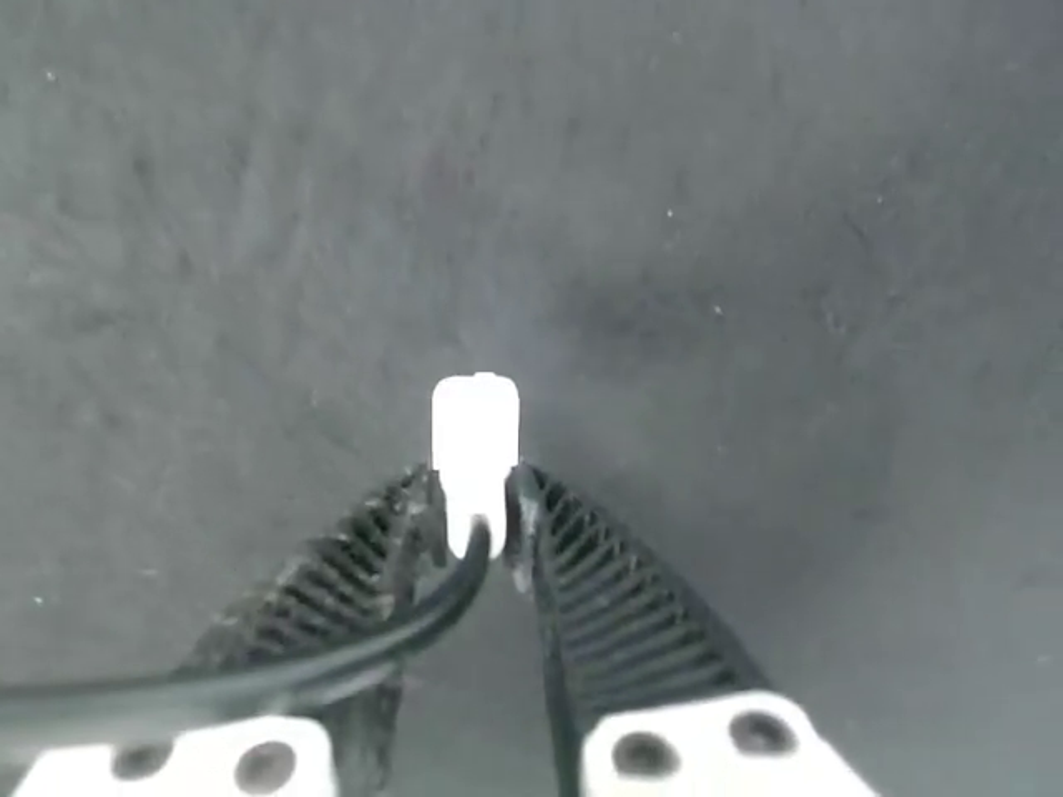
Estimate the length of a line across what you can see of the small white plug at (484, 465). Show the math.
Actual span ≈ 1.5 cm
Edges: (432, 464), (515, 466)
Span in the image = √((515 - 432)² + (466 - 464)²) = 83 px
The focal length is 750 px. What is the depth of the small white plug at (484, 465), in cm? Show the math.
Depth = focal length · actual span / span in the image = 750 · 1.5 / 83 = 13.6 cm
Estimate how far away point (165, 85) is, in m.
0.143
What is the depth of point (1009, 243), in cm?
17.0
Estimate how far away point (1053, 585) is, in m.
0.208
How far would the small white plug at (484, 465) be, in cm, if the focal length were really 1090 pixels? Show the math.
Depth = focal length · actual span / span in the image = 1090 · 1.5 / 83 = 19.7 cm
